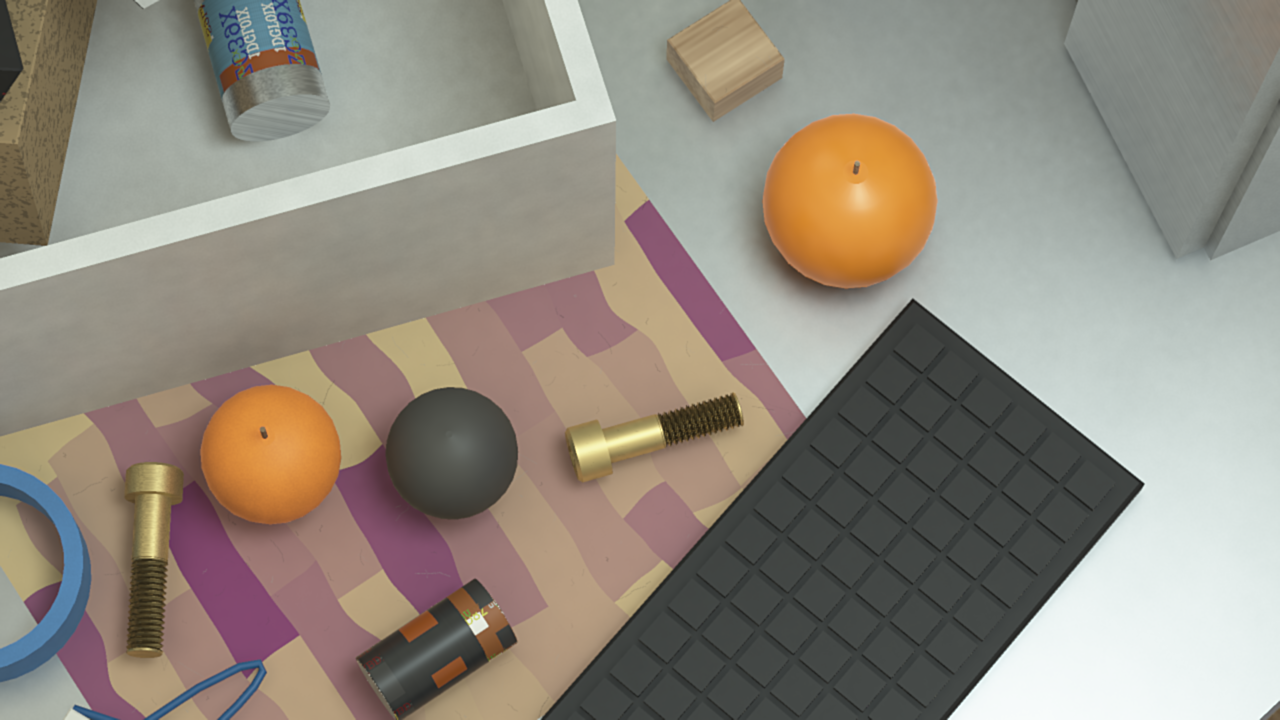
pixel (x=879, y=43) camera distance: 5.0 ft
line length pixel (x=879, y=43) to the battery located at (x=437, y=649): 1.2 ft
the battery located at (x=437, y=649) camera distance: 4.6 ft
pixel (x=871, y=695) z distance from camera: 4.6 ft
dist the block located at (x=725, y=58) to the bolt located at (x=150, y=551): 1.1 ft
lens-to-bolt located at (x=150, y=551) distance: 4.6 ft
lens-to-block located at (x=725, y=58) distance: 4.9 ft
